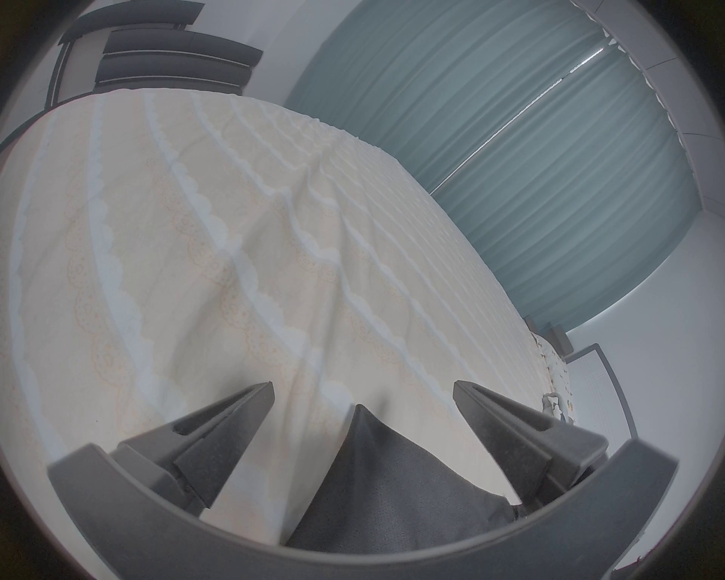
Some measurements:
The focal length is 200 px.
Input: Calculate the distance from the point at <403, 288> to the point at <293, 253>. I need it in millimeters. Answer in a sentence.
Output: The 3D distance between the point at <403, 288> and the point at <293, 253> comes to 141mm.
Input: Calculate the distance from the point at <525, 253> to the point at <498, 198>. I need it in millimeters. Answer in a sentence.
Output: The 3D distance between the point at <525, 253> and the point at <498, 198> comes to 461mm.
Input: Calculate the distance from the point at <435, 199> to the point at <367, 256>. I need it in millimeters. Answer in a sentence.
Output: The 3D distance between the point at <435, 199> and the point at <367, 256> comes to 1380mm.
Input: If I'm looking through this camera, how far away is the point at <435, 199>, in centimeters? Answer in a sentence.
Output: The point at <435, 199> sits 132.5cm from the camera.
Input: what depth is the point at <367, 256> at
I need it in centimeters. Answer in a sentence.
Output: The distance between the lens and the point at <367, 256> is 22.5cm.
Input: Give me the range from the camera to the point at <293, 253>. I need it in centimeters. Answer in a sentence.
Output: The point at <293, 253> is at a depth of 15.1cm.
